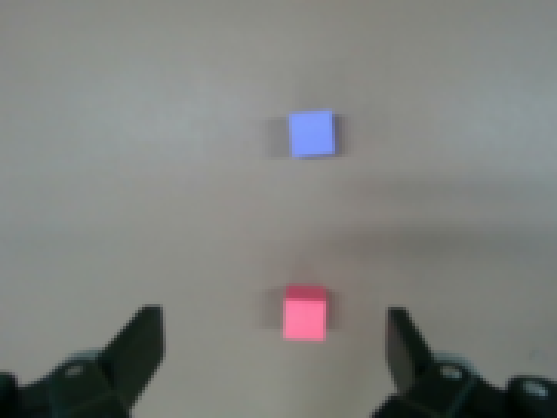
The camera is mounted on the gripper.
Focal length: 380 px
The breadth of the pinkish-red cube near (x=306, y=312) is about 62 millimeters.
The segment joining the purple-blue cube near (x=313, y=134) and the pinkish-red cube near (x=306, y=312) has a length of 260 millimeters.
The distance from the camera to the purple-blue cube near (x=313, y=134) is 530 millimeters.
